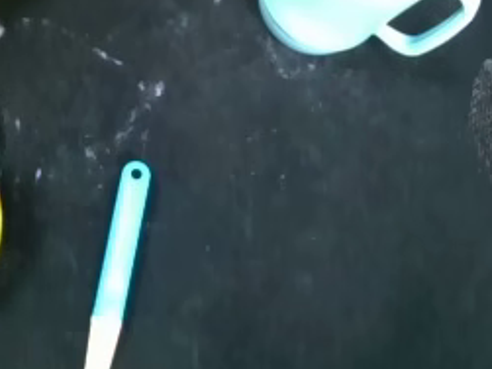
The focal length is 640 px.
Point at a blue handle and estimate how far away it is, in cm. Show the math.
Location: (134, 177)
Edge pixels: (108, 315), (138, 163)
Apparent size = √((138 − 108)² + (315 − 163)²) = 155 px
Real size ≈ 7.4 cm
Depth = focal length × real size / apparent size = 640 × 7.4 / 155 = 30.6 cm
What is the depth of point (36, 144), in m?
0.327
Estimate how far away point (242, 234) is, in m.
0.337
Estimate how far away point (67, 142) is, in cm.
33.0
